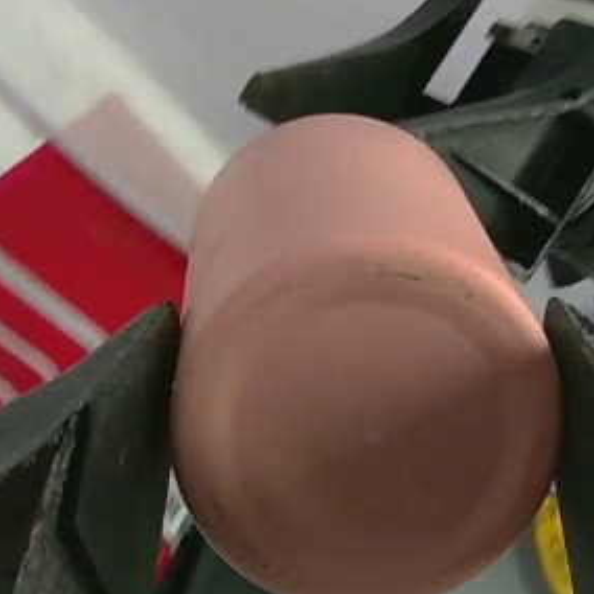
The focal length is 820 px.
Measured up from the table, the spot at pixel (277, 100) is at 27.9 centimeters.
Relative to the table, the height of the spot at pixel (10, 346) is 0.0 centimeters.
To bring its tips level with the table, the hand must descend 35.1 centimeters.
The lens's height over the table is 42.7 centimeters.
